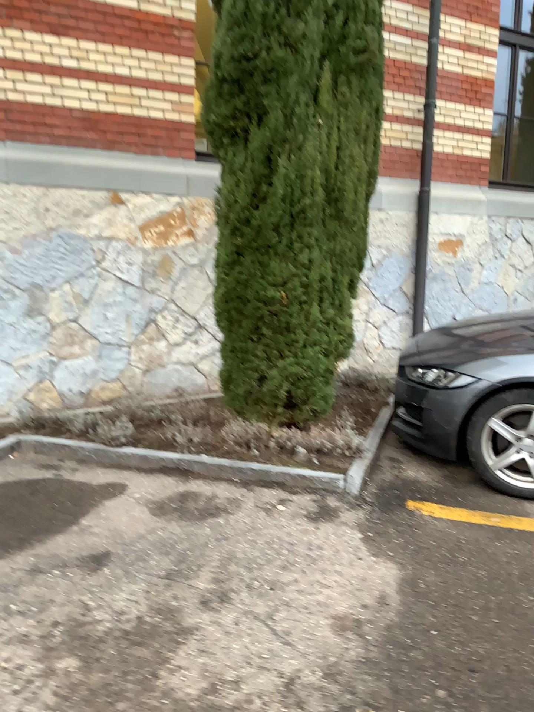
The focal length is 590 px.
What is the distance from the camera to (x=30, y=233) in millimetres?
4305

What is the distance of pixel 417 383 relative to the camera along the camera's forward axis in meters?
3.54

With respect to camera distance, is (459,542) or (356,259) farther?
(356,259)

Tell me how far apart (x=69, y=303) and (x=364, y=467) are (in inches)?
101

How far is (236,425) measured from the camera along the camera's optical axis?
3.81 m

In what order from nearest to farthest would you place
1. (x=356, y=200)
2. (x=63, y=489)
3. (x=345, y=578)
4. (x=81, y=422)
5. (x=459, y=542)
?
(x=345, y=578) < (x=459, y=542) < (x=63, y=489) < (x=356, y=200) < (x=81, y=422)

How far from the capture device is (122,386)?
476 cm

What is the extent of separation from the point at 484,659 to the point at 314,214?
2.36 meters

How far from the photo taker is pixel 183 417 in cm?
398

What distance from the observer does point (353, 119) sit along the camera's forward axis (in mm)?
3479

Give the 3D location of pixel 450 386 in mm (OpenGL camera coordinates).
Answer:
(1051, -219, -3375)

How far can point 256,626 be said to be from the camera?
2.16 meters

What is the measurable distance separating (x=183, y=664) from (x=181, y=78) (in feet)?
14.0

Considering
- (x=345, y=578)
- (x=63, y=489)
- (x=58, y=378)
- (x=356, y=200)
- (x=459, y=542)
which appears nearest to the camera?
(x=345, y=578)

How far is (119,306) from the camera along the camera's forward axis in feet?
15.4

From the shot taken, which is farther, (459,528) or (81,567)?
(459,528)

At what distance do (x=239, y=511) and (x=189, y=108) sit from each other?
3.32 metres

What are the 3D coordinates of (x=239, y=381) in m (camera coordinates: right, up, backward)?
(-0.17, -0.21, -3.72)

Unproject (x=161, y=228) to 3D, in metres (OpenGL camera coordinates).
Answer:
(-0.84, 0.96, -4.77)

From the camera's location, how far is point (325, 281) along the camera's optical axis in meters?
3.56

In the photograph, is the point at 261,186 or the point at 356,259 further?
the point at 356,259

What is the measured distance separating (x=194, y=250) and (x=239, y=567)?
10.00 ft

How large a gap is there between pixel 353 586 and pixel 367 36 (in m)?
2.91
